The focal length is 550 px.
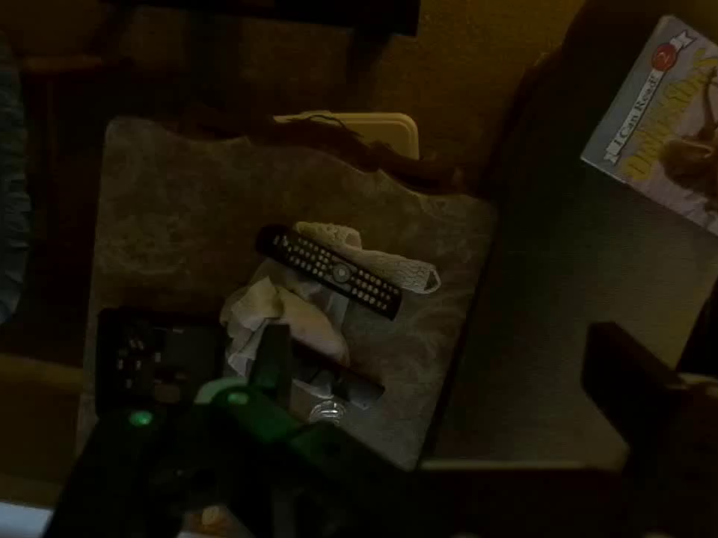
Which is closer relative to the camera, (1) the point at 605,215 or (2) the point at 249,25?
(1) the point at 605,215

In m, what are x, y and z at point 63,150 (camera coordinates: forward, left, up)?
(1.224, 0.673, 0.270)

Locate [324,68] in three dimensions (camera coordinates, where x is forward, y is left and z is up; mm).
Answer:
(1213, 78, 444)

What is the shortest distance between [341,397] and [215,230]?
30.5 cm

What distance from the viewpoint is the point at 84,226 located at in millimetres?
1272

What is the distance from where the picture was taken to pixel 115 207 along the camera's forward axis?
0.727 m

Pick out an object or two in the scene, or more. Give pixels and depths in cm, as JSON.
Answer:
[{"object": "black remote", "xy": [334, 272], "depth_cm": 72.4}, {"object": "dinosaur book", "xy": [701, 141], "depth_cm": 59.8}, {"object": "rumpled white cloth", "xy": [304, 322], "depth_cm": 71.3}, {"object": "table", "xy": [155, 225], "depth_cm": 73.7}]

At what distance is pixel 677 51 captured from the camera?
22.46 inches

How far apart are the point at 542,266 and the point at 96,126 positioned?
3.390 ft

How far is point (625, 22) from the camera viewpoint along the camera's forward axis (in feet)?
1.966

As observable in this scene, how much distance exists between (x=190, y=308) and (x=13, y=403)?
31.78 inches

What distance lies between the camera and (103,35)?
1.173 meters

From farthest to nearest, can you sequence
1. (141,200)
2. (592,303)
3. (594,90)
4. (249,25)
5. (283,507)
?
(249,25), (141,200), (592,303), (594,90), (283,507)

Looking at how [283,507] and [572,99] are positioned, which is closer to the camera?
[283,507]

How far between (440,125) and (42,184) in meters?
0.842

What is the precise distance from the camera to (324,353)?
0.775m

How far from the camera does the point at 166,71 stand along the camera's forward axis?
1201mm

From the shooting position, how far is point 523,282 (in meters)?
0.702
